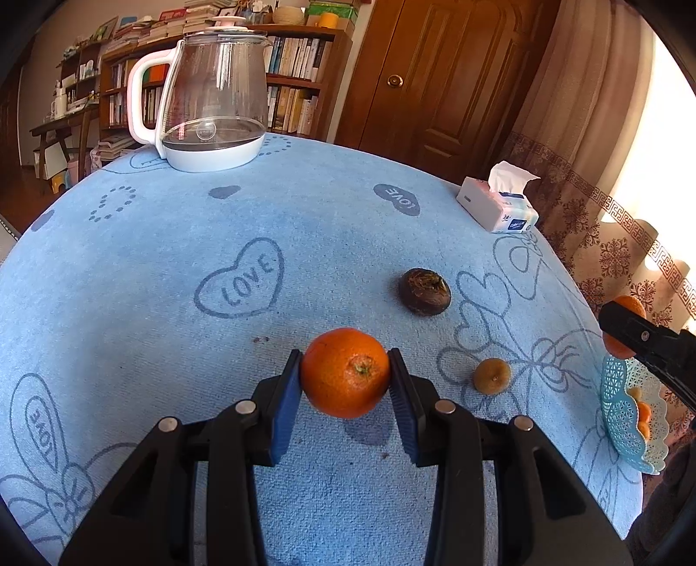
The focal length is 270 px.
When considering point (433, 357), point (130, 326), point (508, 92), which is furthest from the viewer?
point (508, 92)

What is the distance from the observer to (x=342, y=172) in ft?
1.126

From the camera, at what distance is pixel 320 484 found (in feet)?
0.347

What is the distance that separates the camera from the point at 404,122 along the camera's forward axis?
110.2 cm

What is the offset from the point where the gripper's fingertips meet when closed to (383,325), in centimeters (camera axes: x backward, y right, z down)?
(-5.5, 2.7, -0.8)

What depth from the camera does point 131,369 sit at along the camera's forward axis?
113 mm

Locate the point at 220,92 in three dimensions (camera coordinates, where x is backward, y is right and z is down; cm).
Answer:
(-23.1, -14.9, -23.2)

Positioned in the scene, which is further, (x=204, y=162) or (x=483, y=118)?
(x=483, y=118)

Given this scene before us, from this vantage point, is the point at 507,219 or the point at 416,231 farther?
the point at 507,219

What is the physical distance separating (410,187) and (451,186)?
0.350 feet

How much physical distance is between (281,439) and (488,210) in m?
0.388

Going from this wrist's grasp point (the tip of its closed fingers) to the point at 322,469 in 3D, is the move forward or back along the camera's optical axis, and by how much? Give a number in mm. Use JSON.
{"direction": "back", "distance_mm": 19}

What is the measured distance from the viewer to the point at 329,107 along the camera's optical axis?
1036mm

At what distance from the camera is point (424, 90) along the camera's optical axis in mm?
972

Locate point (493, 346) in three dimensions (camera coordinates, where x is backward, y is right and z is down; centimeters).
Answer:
(-19.5, 12.4, 4.9)

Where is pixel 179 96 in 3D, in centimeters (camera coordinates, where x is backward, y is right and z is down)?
(-21.7, -20.3, -23.4)

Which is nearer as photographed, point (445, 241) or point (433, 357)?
point (433, 357)

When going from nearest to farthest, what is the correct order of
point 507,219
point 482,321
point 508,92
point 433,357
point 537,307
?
point 433,357 → point 482,321 → point 537,307 → point 507,219 → point 508,92

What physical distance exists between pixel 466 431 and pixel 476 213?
373 millimetres

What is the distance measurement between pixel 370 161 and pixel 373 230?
205 mm

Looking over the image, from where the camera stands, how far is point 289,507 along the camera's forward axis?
0.093 meters

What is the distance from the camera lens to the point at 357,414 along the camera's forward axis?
0.340 feet

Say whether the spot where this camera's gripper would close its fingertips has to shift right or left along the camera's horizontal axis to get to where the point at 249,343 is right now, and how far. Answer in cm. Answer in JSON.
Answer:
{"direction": "left", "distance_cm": 5.7}

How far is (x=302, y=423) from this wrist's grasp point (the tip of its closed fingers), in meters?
0.043

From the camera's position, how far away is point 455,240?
291mm

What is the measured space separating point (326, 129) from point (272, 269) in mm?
1206
